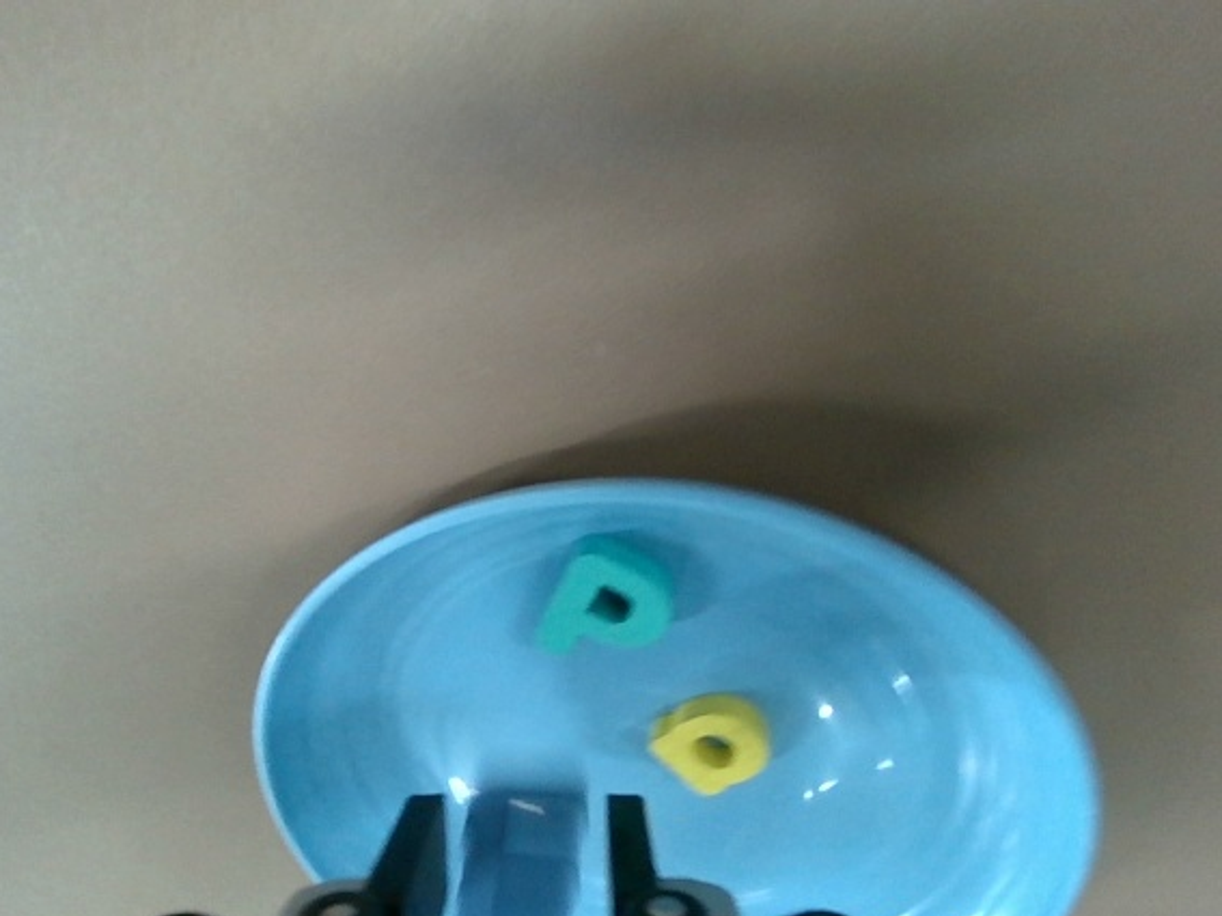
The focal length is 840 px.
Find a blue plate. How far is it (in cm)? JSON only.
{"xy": [921, 807], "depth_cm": 20.1}
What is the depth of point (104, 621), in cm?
22.5
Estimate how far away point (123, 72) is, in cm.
15.0
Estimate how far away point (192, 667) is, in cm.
22.9
